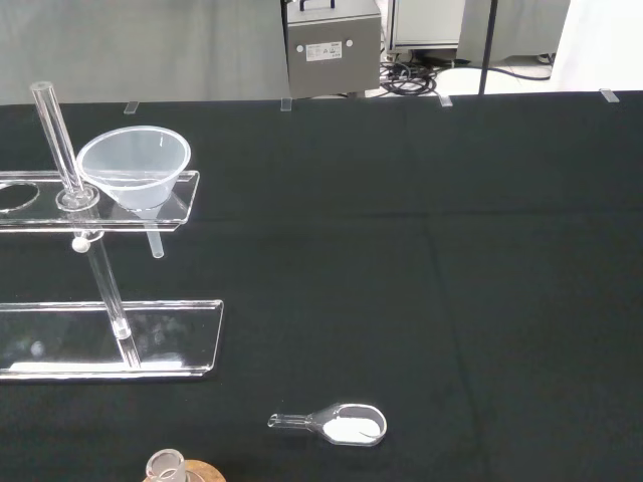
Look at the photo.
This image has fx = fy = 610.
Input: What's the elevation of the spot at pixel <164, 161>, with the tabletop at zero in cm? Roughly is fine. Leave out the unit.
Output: 21
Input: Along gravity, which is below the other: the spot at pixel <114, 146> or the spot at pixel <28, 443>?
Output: spot at pixel <28, 443>
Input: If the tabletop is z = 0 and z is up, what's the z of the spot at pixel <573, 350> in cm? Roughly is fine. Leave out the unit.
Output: 0
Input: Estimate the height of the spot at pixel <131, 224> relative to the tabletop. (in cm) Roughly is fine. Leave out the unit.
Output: 18
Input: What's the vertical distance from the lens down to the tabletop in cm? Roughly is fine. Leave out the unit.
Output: 50
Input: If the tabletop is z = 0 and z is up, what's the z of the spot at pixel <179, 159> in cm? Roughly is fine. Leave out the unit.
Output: 22
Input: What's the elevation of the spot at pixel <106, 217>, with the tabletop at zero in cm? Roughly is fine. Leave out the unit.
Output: 18
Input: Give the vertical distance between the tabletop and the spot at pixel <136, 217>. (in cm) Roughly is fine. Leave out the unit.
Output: 18
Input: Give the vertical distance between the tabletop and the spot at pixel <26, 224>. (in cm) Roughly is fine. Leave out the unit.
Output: 18
